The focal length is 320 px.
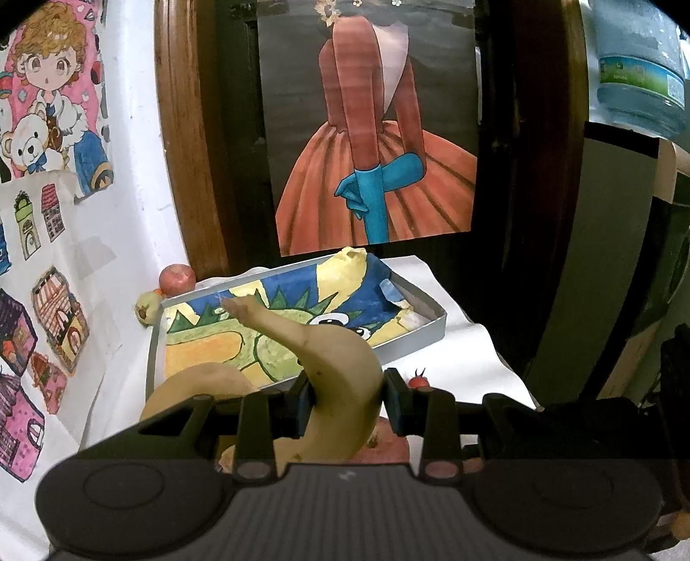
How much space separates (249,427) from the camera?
0.253 ft

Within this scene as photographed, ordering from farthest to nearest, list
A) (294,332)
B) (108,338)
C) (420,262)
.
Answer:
1. (420,262)
2. (108,338)
3. (294,332)

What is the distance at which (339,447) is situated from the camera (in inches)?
5.11

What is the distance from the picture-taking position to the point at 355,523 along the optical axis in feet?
0.14

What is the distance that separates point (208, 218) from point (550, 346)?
0.97 m

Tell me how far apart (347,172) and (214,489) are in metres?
0.81

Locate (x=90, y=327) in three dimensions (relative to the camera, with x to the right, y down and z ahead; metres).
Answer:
(-0.311, 0.034, 0.294)

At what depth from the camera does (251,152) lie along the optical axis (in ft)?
2.24

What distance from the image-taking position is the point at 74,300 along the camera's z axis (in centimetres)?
26.7

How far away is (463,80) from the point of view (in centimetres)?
69.8

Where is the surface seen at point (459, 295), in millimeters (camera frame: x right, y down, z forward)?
(397, -15, 1080)

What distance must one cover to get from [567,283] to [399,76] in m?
0.71

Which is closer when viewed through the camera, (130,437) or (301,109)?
(130,437)

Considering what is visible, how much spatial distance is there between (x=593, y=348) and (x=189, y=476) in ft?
3.04

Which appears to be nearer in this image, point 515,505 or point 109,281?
point 515,505

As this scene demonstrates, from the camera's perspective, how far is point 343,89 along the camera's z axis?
655 mm

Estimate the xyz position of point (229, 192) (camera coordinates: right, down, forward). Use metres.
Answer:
(-0.262, -0.237, 0.649)

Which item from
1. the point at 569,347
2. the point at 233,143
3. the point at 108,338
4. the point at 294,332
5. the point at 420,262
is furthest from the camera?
the point at 569,347

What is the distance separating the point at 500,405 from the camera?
0.287 ft

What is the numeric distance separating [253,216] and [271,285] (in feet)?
1.10

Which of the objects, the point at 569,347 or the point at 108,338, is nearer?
the point at 108,338

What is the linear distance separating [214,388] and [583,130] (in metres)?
0.90

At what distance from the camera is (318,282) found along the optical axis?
531mm
